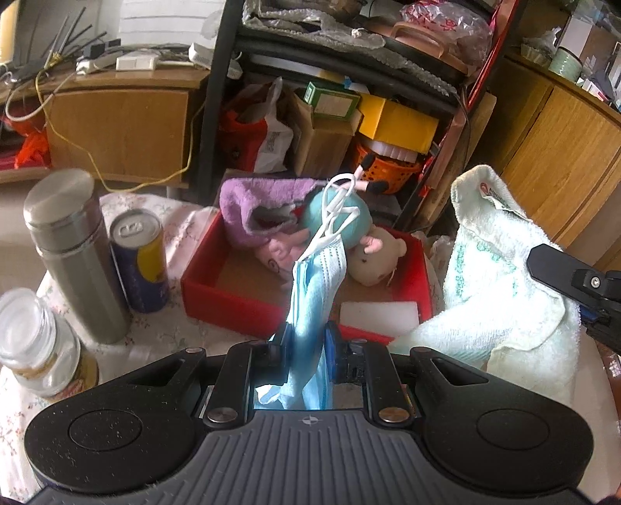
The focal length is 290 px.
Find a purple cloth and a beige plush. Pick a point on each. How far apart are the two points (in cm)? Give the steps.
Purple cloth: pixel (252, 209), depth ≈ 27.0 cm
Beige plush: pixel (379, 260), depth ≈ 38.4 cm
Offset across the image ≈ 15.4 cm
Depth offset = 38.4 - 27.0 = 11.4 cm
Distance = sqrt(offset across the image^2 + depth offset^2) = sqrt(15.4^2 + 11.4^2) = 19.2 cm
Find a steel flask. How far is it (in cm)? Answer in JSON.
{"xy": [73, 252], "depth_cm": 15.6}
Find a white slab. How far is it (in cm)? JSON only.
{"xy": [379, 317], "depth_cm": 33.6}
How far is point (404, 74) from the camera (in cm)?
49.0
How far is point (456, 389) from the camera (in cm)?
6.5
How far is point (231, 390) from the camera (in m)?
0.068
